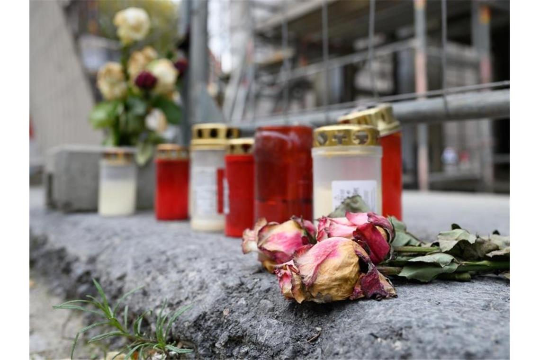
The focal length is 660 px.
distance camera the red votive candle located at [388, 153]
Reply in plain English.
About 0.711 meters.
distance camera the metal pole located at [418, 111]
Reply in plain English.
About 0.791 meters.
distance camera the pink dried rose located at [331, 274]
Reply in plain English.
About 0.498 meters.
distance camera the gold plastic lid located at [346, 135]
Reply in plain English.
About 0.632 meters.
